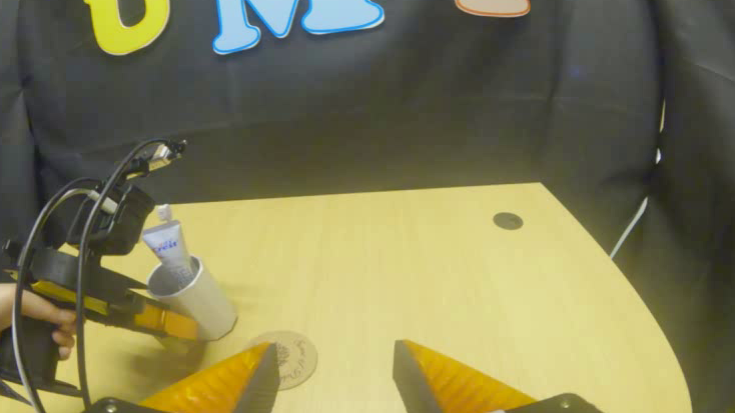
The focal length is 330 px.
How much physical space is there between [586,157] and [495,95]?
251 millimetres

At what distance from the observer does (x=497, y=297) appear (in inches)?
13.62

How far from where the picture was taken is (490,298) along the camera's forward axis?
345 mm

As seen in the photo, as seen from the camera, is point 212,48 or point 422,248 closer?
point 422,248

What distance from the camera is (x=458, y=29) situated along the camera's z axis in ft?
1.512

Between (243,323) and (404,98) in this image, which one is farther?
(404,98)

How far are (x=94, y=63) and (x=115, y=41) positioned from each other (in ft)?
0.317

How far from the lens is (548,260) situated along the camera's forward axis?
0.396m

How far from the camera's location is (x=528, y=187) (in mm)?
600

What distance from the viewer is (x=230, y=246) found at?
1.615 ft

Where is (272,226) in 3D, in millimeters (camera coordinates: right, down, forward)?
(-165, 40, 545)

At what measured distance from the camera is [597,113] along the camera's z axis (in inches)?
19.82

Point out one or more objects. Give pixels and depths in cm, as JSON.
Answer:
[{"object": "coaster", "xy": [289, 357], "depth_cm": 27.8}, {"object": "cup", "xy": [195, 298], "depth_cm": 27.7}]

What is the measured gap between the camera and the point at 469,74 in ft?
1.669

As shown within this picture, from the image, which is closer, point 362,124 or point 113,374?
point 113,374

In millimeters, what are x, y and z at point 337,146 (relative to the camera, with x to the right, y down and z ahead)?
(-55, -130, 603)

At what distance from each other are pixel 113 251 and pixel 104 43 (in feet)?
2.432

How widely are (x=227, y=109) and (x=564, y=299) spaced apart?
680 mm
